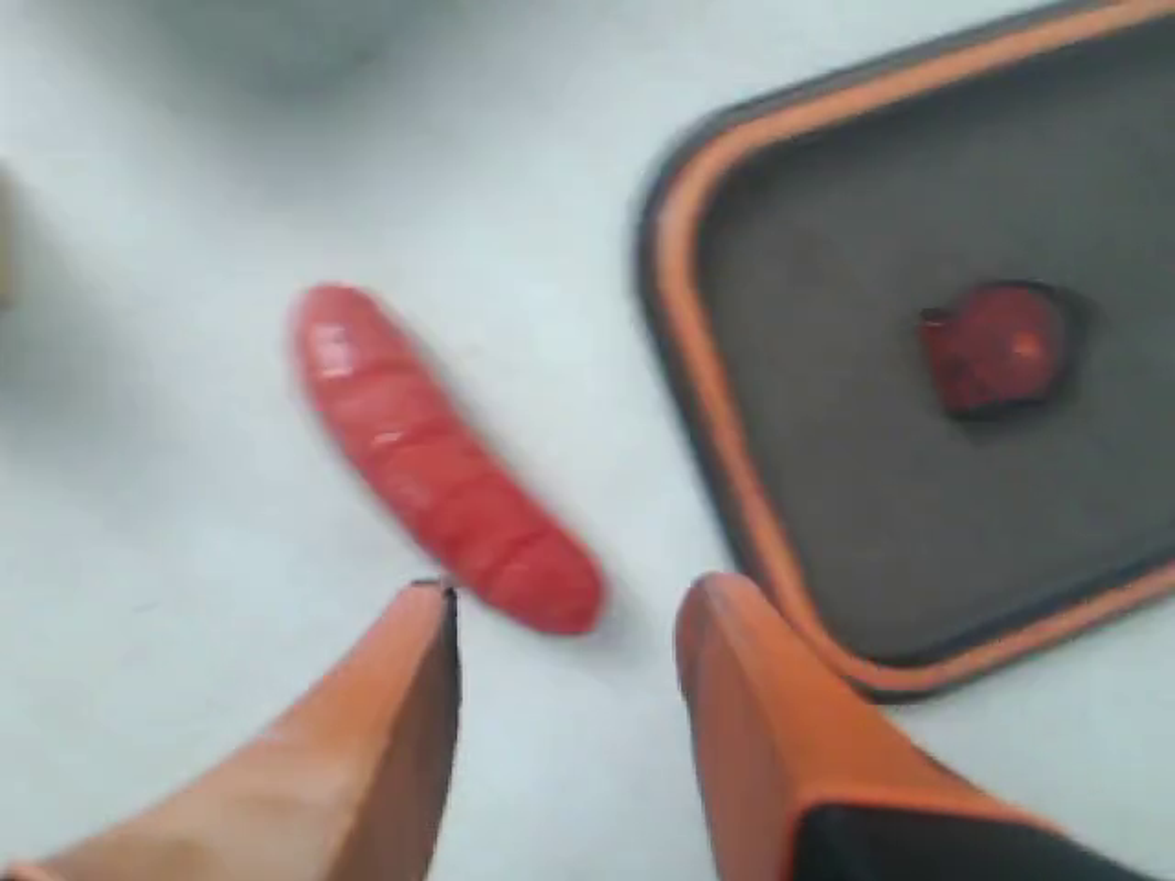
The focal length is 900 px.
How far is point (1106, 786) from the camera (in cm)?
25.8
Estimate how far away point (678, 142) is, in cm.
22.1
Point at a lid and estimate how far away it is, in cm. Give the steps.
Pixel: (863, 421)
Edges: (877, 59), (1064, 639)
Apparent span = sqrt((1064 - 877)^2 + (639 - 59)^2) = 609 px
True span: about 16.2 cm
Depth = focal length * true span / apparent span = 900 * 16.2 / 609 = 23.9 cm
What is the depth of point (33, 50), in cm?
19.0
